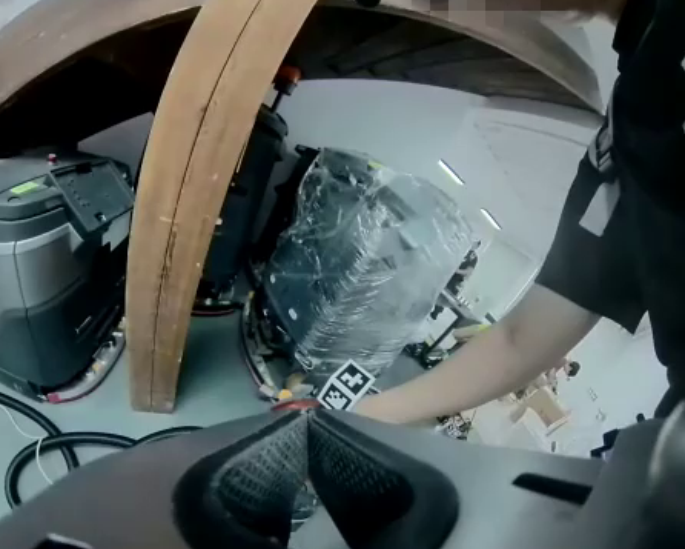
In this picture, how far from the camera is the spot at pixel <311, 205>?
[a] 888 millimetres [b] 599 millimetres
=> a
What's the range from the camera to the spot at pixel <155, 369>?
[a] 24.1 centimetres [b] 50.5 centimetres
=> b
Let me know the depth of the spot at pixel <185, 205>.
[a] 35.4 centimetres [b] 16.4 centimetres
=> a
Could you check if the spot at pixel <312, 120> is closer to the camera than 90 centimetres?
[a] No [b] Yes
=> a
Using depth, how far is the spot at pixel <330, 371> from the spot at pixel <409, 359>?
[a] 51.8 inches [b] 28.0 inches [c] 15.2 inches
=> a
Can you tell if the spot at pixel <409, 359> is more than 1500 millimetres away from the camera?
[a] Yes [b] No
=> a
